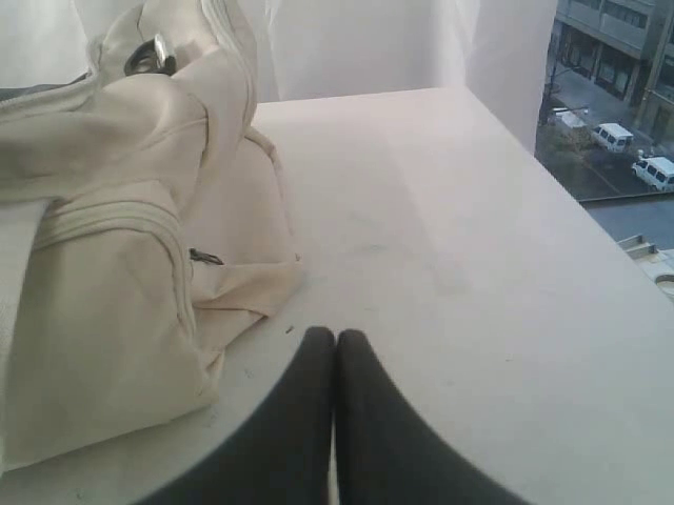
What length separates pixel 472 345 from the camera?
0.323m

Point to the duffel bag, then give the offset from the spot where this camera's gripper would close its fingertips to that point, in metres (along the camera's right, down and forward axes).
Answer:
(117, 263), offset (-0.089, -0.018, 0.094)

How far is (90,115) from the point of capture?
0.234 m

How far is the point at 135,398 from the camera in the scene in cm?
24.8

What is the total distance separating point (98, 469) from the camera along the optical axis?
275 millimetres

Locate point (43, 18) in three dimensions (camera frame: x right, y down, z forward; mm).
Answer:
(-377, -273, 676)

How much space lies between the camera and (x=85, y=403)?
0.769ft

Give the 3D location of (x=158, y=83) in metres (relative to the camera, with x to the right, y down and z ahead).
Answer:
(-0.084, -0.069, 0.247)

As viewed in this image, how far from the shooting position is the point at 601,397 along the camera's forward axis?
286 mm

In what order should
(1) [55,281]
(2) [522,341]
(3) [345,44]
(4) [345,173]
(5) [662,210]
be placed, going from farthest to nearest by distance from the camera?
(5) [662,210]
(3) [345,44]
(4) [345,173]
(2) [522,341]
(1) [55,281]

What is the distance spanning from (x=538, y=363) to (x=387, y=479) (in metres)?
0.273

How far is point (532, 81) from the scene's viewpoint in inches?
29.25

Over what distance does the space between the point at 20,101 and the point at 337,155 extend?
0.357m

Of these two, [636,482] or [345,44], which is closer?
[636,482]

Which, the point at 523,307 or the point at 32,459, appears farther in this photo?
the point at 523,307

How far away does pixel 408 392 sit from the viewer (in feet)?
0.978

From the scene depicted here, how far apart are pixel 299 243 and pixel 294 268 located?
1.78 inches

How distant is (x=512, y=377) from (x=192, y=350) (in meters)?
0.180
